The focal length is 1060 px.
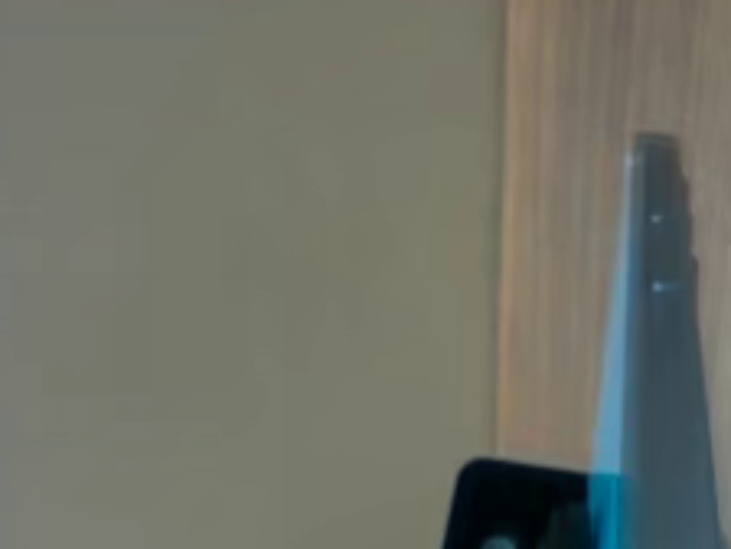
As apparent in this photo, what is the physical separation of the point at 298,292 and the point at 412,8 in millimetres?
157

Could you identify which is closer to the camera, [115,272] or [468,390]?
[115,272]

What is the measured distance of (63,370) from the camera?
1.751 ft

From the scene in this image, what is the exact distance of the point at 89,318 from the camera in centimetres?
52.9

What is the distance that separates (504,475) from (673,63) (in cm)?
28.1

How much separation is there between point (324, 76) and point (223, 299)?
121mm

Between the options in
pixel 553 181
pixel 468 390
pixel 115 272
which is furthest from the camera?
pixel 468 390

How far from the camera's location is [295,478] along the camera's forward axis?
2.075 ft

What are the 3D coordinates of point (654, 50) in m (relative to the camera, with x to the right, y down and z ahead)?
(0.129, -0.101, 0.463)

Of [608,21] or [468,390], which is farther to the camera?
[468,390]

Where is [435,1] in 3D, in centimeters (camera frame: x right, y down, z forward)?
(3.7, -13.5, 53.8)

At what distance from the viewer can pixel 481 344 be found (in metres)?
0.657

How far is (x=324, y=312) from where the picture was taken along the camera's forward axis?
0.590 metres

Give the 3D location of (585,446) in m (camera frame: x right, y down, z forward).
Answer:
(0.129, 0.100, 0.609)

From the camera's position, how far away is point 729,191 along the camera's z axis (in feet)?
1.452

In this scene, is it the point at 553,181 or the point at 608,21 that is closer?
the point at 608,21

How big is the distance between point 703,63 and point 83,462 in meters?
0.354

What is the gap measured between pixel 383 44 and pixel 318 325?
0.154m

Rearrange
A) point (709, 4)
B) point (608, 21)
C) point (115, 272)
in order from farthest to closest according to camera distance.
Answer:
point (115, 272) > point (608, 21) > point (709, 4)

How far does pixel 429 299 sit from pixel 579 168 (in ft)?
0.420

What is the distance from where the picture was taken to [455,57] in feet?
1.833

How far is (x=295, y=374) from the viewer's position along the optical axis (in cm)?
59.9

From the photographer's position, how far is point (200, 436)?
58.8 cm
